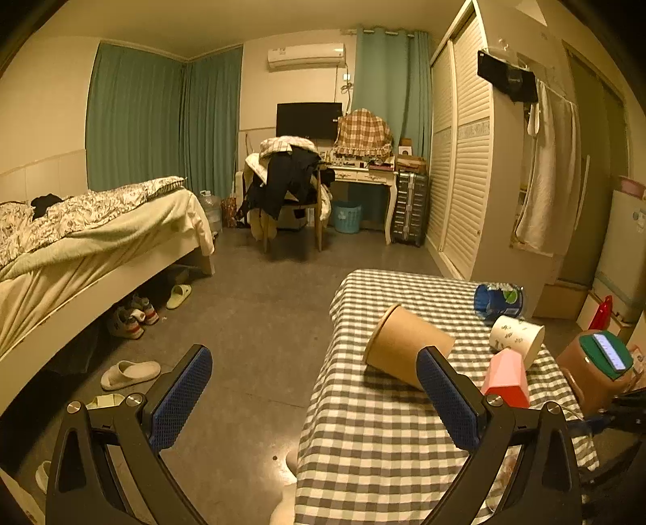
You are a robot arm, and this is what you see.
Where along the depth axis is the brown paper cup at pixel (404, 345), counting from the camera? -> 24.1 centimetres
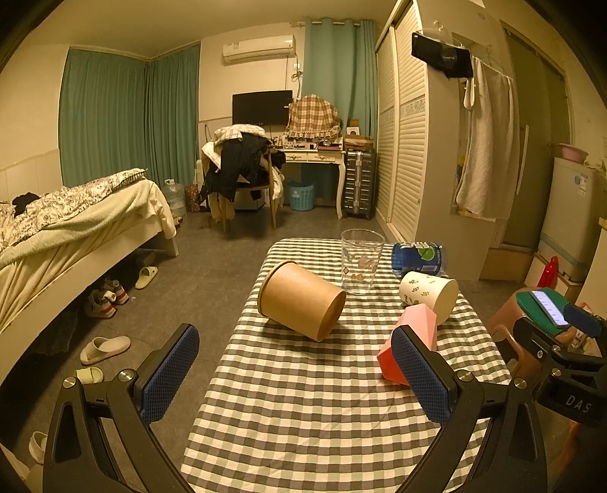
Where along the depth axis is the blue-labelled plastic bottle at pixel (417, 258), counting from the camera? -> 39.0 centimetres
